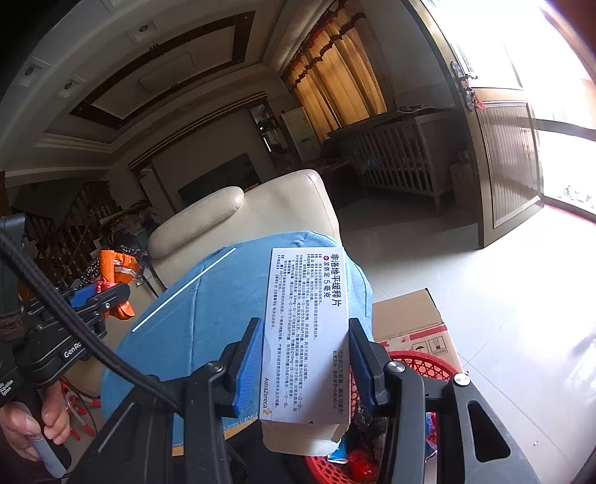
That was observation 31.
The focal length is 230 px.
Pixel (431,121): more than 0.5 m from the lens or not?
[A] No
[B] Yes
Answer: [B]
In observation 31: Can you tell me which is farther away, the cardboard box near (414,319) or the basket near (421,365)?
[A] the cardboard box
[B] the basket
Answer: [A]
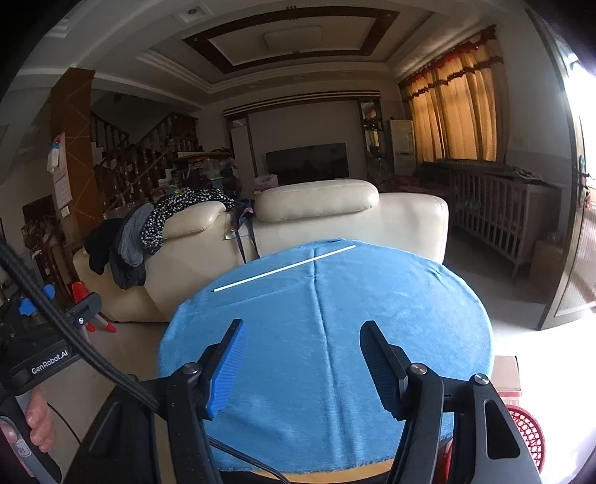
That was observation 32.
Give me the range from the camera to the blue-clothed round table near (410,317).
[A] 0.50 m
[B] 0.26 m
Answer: [A]
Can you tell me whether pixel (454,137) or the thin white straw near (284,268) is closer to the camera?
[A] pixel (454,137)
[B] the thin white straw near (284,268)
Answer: [B]
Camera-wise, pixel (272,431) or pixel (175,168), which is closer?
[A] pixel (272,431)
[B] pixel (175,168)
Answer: [A]
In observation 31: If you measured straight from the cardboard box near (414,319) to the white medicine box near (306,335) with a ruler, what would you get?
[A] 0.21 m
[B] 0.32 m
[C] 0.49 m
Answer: [C]
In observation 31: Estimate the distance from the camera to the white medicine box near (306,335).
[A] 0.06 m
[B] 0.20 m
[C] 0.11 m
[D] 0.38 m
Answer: [C]
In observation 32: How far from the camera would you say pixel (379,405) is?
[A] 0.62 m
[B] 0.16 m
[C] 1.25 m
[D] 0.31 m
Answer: [D]
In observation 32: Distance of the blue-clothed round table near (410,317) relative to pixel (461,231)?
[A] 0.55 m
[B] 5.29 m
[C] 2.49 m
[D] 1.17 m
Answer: [C]
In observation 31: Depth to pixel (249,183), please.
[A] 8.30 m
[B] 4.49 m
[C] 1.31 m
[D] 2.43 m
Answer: [B]
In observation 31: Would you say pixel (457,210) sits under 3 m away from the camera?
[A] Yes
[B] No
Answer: [A]
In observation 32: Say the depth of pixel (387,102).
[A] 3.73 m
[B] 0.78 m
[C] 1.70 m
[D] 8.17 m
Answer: [A]
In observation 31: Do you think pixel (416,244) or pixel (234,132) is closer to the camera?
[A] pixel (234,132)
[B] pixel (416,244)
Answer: [B]
